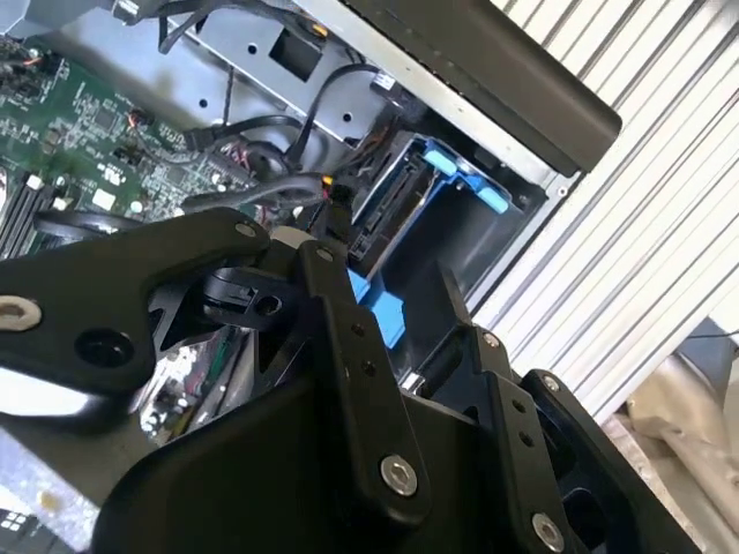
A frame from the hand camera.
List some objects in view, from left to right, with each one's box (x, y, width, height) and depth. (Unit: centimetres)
green circuit board: [0, 39, 223, 183]; 31.8 cm
black cable: [157, 16, 12, 29]; 21.9 cm
black cable: [182, 114, 121, 38]; 30.5 cm
black cable: [245, 141, 45, 32]; 32.8 cm
black cable: [285, 63, 94, 106]; 26.8 cm

